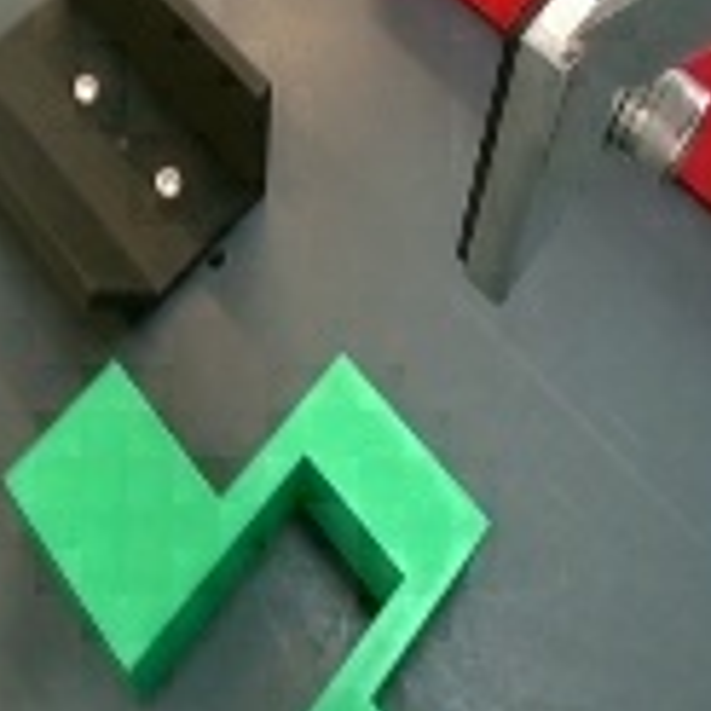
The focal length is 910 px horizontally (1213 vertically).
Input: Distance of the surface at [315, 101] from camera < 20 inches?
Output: Yep
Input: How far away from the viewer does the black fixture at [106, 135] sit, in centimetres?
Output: 34.8 centimetres
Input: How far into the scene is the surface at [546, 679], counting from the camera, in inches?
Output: 11.8 inches
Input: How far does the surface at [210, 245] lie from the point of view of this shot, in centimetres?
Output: 33.9 centimetres
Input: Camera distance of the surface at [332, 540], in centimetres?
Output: 30.6 centimetres
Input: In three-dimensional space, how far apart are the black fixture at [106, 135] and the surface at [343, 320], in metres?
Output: 0.110 metres
